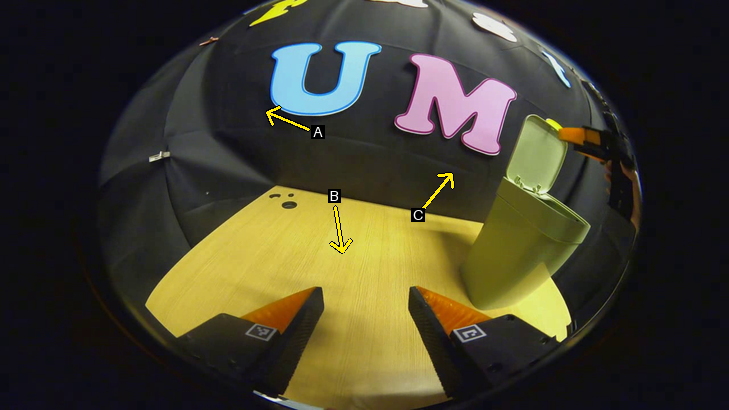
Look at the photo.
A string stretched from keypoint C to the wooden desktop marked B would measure 436 mm.
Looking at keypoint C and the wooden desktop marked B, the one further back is keypoint C.
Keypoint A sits 440 mm from the camera.
